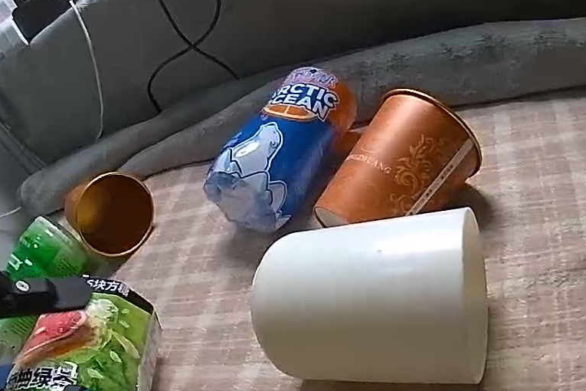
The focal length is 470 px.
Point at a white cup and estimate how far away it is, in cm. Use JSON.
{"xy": [379, 302], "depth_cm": 17.3}
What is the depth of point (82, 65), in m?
0.453
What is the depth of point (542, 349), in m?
0.187
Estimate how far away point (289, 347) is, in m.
0.203
